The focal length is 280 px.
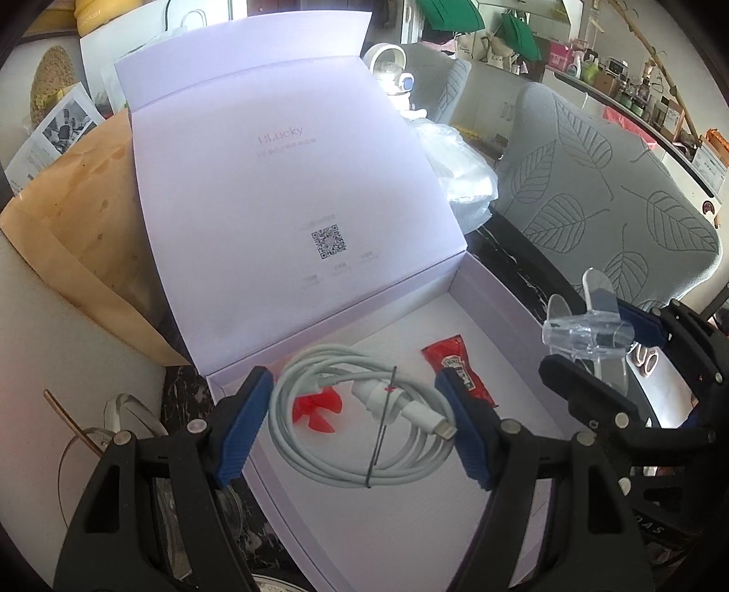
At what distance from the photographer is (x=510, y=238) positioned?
32.3 cm

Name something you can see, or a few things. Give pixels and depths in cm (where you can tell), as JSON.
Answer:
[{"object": "red sauce sachet", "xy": [461, 369]}, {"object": "open pale lilac cardboard box", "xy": [496, 318], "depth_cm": 21.7}, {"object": "coiled white charging cable", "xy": [359, 421]}, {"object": "small red plastic propeller", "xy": [316, 407], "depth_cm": 17.8}]

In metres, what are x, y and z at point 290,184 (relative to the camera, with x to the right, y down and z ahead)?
(-0.044, -0.073, 0.175)

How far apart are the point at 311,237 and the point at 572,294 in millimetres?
317

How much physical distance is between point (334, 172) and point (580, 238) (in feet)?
1.331

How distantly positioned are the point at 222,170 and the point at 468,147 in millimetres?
249

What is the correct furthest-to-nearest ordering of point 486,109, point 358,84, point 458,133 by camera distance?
point 486,109 > point 458,133 > point 358,84

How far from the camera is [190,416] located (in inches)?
7.29

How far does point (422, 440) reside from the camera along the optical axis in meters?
0.091

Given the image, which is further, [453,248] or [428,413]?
[453,248]

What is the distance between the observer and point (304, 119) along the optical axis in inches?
7.19

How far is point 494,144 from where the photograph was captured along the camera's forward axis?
1.688 m

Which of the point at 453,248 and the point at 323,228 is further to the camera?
the point at 453,248

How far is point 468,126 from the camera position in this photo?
73.82 inches

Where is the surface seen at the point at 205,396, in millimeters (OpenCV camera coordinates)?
(-124, 86, 197)

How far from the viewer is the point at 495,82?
4.657ft

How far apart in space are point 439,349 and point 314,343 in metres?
0.103

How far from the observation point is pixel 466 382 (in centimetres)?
20.1
